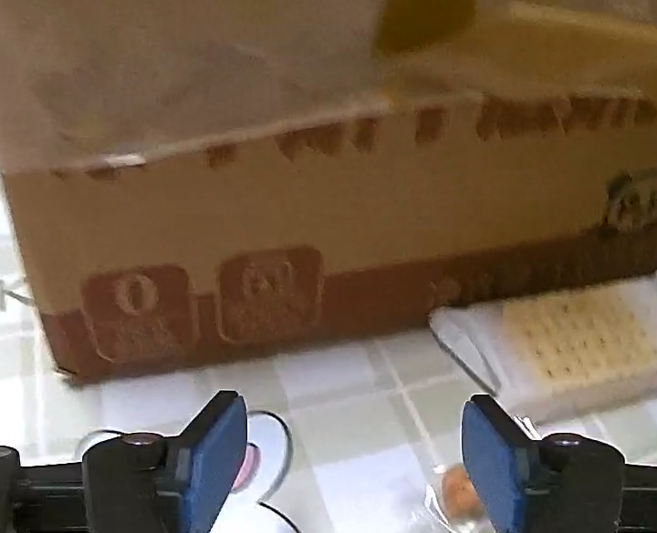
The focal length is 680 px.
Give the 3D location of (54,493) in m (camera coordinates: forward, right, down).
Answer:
(0.089, -0.039, 0.032)

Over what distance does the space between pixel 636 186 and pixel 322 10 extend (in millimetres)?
155

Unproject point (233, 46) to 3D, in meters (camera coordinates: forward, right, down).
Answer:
(0.170, -0.025, -0.057)

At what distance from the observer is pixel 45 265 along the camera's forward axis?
200 millimetres

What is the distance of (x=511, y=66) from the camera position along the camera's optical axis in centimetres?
19.6

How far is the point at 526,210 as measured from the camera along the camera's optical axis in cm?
24.5

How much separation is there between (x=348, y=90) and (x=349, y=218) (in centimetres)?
4.7

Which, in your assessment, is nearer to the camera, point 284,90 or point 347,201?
point 284,90

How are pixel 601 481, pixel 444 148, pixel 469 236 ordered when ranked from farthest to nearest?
pixel 469 236, pixel 444 148, pixel 601 481

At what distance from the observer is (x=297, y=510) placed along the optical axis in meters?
0.212

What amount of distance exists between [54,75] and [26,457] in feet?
0.434

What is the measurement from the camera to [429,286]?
25.6 centimetres

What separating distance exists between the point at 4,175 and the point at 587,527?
16.9 cm

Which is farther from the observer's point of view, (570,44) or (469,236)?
(469,236)

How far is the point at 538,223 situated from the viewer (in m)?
0.251

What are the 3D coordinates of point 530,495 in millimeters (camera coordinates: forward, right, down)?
(95, 30, 34)

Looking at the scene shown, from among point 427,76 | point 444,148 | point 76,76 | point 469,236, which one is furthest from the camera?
point 469,236

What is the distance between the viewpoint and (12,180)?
17.8cm

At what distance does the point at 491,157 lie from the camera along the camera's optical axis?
0.727 ft

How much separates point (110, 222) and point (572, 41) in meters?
0.143

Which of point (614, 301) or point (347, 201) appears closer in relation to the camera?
point (347, 201)

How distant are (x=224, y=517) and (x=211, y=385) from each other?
0.178ft

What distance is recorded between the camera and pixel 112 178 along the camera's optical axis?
18.7 centimetres
